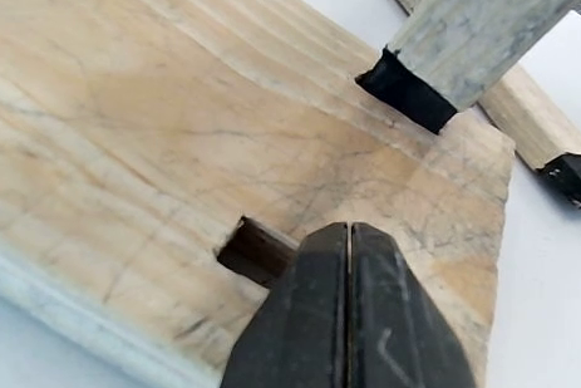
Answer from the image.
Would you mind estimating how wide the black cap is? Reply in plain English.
A gripper closing on the black cap needs an opening of about 15 mm.
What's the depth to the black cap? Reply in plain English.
The camera is separated from the black cap by 145 mm.
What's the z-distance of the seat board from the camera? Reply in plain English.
Looking through the camera, the seat board is about 97 mm away.
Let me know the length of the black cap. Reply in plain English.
Measured along its longest side, the black cap is about 36 mm.
